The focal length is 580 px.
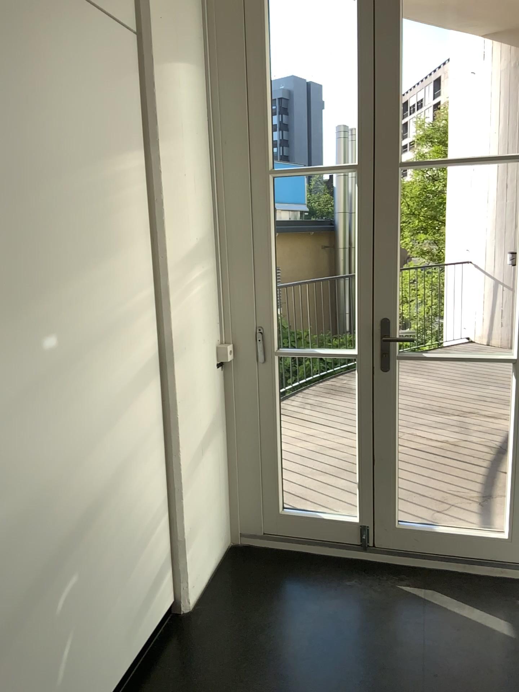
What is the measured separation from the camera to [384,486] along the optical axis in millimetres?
2572

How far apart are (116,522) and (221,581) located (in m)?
0.89

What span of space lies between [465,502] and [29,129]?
220 centimetres

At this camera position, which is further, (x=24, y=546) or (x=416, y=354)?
(x=416, y=354)

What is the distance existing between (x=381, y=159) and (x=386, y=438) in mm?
1174

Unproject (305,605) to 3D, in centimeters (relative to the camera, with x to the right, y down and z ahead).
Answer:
(18, 105, 232)

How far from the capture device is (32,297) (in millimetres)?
1411

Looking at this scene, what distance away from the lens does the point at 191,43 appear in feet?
7.62

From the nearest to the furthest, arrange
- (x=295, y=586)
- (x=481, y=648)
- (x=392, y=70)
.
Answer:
(x=481, y=648), (x=392, y=70), (x=295, y=586)

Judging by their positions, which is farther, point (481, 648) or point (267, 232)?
point (267, 232)

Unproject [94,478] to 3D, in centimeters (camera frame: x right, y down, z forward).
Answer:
(-49, 40, 171)

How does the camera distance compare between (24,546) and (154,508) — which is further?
(154,508)

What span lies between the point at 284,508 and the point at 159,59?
1986 millimetres

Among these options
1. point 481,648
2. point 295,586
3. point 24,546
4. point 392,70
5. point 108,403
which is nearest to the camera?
point 24,546

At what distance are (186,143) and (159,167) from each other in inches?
11.8

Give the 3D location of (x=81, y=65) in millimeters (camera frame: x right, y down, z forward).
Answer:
(-500, -778, 1607)

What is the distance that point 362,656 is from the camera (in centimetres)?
202

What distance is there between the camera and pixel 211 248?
2.51 metres

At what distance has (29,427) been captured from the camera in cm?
141

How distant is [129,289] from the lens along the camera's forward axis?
74.6 inches

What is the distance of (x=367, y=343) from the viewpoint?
8.15ft

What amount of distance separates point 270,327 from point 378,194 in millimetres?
737

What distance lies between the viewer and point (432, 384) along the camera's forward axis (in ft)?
7.94
